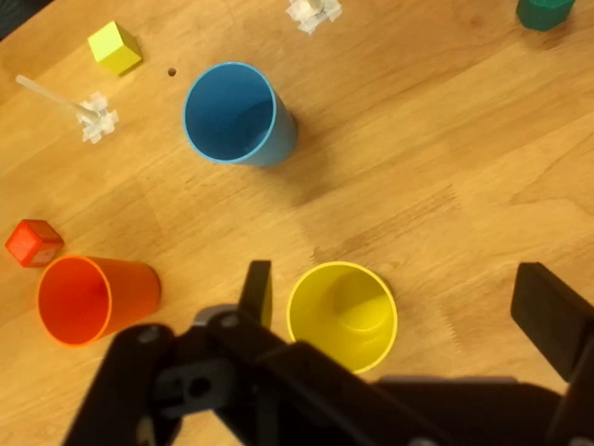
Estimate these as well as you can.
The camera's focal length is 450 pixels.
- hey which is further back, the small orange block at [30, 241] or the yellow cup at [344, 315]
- the small orange block
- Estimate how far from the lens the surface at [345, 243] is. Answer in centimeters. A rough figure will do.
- 40 centimeters
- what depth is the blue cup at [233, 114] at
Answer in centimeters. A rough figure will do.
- 41 centimeters
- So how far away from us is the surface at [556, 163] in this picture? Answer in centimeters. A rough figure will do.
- 35 centimeters
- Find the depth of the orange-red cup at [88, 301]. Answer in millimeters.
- 432 millimeters
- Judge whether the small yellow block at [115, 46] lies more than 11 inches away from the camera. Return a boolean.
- true
